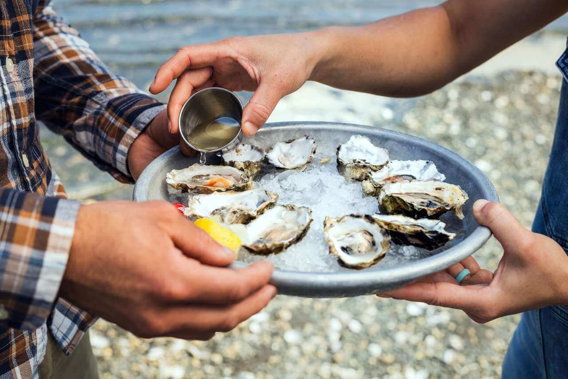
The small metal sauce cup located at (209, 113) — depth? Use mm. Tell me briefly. 850 mm or so.
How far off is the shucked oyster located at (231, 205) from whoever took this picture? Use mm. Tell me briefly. That's 764 mm.
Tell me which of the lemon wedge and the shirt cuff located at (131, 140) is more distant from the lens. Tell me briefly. The shirt cuff is more distant.
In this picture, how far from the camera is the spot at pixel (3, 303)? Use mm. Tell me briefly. Depth: 585 mm.
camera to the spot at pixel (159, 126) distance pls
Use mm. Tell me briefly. About 874 mm.
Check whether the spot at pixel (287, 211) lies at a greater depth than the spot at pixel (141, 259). Yes
